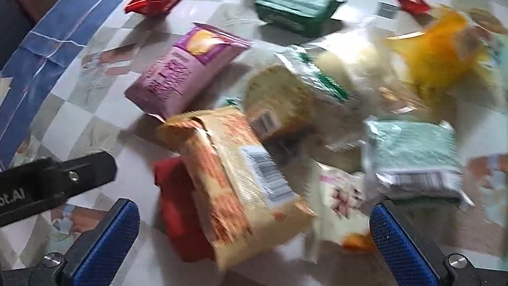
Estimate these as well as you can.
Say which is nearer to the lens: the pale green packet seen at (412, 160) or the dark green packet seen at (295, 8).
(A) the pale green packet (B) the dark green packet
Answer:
(A) the pale green packet
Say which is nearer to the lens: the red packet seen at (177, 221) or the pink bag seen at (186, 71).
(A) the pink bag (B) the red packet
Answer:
(B) the red packet
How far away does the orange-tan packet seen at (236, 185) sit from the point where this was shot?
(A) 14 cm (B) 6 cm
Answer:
(A) 14 cm
